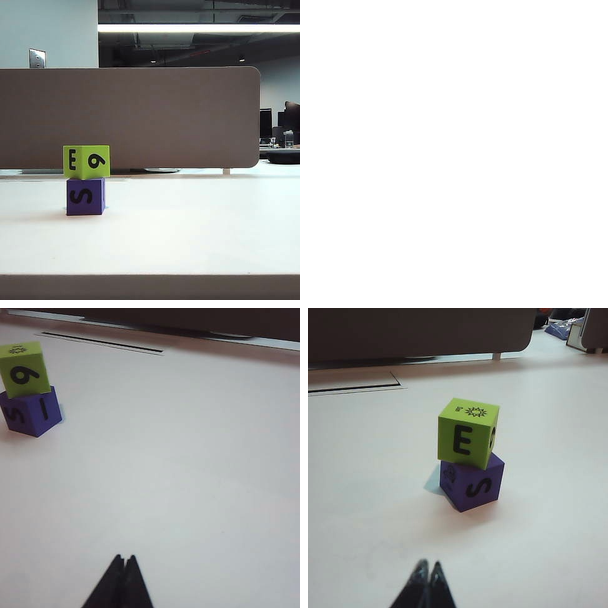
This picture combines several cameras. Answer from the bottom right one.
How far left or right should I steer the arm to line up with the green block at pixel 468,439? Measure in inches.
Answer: Roughly 0.7 in right.
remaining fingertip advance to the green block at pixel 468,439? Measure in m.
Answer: About 0.180 m, forward only.
